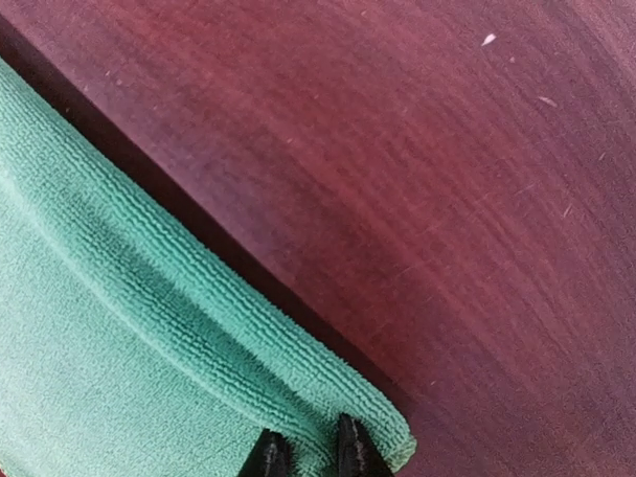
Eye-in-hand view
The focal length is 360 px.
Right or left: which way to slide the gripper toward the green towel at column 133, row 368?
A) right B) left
B
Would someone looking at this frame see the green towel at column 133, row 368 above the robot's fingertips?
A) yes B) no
A
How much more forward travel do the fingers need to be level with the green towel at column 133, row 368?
0.6 centimetres
